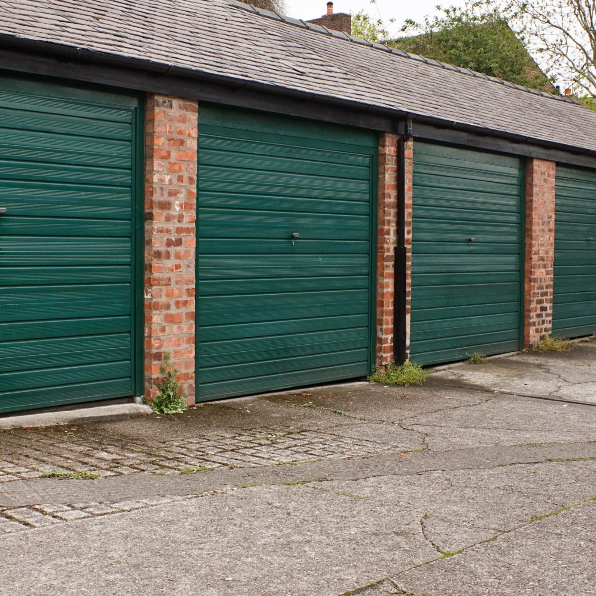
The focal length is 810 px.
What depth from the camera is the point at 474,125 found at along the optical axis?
11.4 m

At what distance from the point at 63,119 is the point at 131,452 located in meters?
3.11

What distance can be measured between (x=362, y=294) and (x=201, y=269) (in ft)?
8.60

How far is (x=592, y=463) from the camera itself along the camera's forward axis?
6023mm

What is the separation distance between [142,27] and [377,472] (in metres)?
5.32

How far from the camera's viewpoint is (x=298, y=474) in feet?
18.2

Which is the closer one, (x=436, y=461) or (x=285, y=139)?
(x=436, y=461)

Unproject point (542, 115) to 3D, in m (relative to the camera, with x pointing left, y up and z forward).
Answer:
(-4.48, 3.34, 15.02)

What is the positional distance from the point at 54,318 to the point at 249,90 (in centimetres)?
313

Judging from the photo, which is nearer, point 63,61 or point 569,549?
point 569,549

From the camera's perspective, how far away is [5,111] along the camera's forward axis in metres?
6.83

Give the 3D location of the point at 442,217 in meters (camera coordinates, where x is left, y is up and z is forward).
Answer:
(-2.02, 1.13, 11.37)

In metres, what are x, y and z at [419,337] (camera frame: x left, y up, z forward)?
(-1.64, -0.54, 10.97)

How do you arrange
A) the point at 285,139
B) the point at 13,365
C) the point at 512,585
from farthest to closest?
the point at 285,139, the point at 13,365, the point at 512,585

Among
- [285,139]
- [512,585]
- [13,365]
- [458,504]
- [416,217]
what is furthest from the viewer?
[416,217]

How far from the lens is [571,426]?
293 inches

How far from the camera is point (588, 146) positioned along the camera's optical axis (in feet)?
47.0

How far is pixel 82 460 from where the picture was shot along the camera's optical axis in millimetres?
5699

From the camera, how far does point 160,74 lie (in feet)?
25.0

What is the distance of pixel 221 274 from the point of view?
27.7 feet

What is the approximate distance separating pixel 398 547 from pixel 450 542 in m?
0.30

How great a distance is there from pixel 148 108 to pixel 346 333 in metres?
3.73

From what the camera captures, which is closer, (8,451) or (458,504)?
(458,504)
